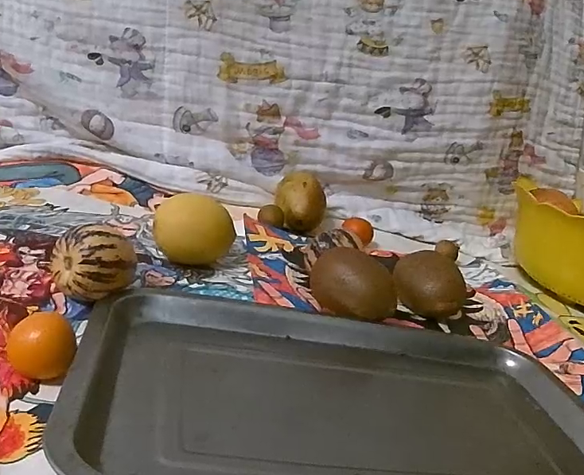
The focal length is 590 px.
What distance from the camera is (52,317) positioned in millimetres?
268

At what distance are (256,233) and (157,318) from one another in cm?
20.0

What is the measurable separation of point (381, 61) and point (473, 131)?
0.137 meters

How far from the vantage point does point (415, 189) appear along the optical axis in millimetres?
698

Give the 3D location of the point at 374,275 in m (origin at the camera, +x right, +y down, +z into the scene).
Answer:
(0.057, 0.025, 0.408)

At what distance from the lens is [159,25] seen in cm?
57.9

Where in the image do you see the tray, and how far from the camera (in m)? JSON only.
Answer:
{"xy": [326, 421], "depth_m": 0.285}

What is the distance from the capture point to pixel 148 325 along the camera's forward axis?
0.342 meters

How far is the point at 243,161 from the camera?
63.7 cm

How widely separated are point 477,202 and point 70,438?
0.621 m

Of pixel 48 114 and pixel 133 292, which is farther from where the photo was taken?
pixel 48 114

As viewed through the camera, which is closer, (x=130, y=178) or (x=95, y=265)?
(x=95, y=265)

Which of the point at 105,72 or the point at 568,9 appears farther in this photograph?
the point at 568,9

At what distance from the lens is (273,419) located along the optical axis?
0.275m

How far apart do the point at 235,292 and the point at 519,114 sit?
1.532ft

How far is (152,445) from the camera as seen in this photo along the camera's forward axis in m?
0.232

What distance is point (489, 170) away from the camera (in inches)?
27.65

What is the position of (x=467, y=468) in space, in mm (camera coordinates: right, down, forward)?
(92, 109, 271)
